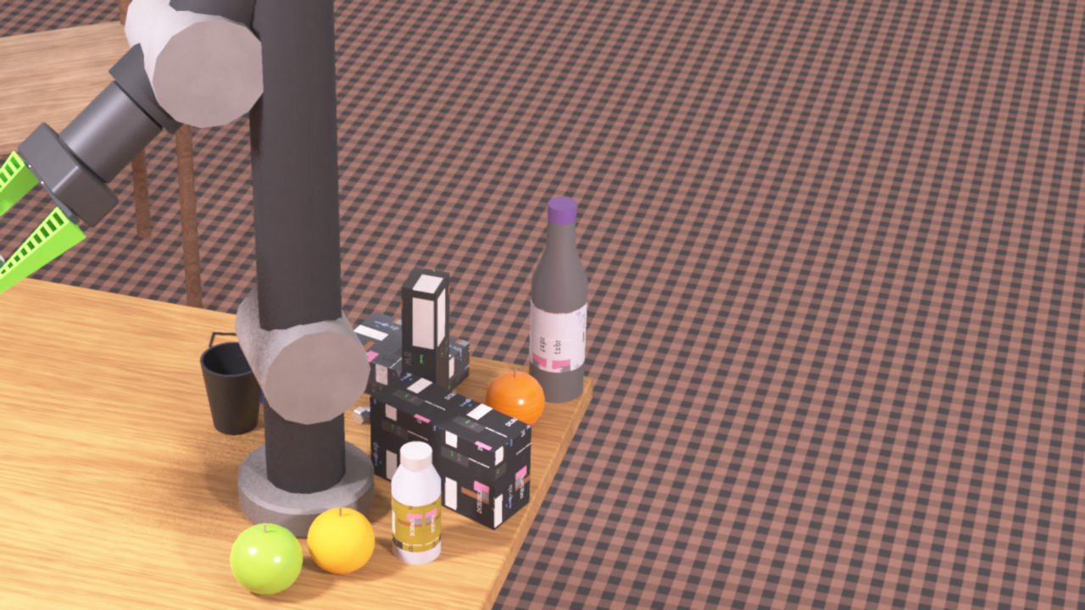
Input: Give an estimate of the distance between the box at x=459, y=445 and the bottle at x=416, y=506. (Unit: meters) Leave out the unit.
Output: 0.09
Input: Report the depth value at pixel x=255, y=385. (Unit: meters) Leave out the unit.
Output: 2.35
Input: Estimate the distance from the camera to the box at x=459, y=445. (Unit: meters) Leave out the unit.
Output: 2.22
Input: Calculate the distance from pixel x=514, y=378 to pixel x=145, y=585. (Unit: meters) Leave out the unit.
Output: 0.45
Input: distance between pixel x=446, y=569 and pixel x=255, y=385, in meters? Leave out the unit.
Output: 0.31
Input: What's the distance from my viewpoint to pixel x=309, y=516, in meters? Leave out the unit.
Output: 2.21
Input: So how far away from us is pixel x=408, y=402 in this picture, in meters? Leave out the unit.
Output: 2.26
Input: Please tell me the depth of the bottle at x=416, y=506 as seen from the camera. (Unit: meters) Leave out the unit.
Output: 2.16
